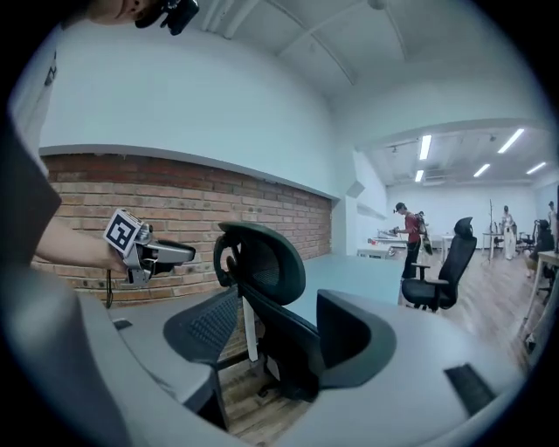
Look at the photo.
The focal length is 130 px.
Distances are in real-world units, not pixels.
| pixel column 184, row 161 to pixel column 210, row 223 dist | 37.8 centimeters. |
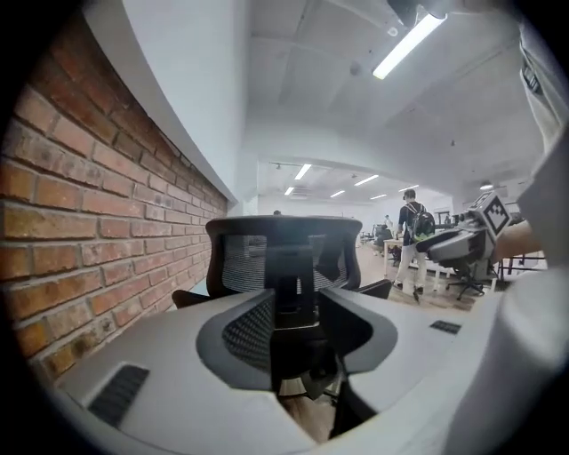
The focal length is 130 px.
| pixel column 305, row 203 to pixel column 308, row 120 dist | 329.8 centimeters. |
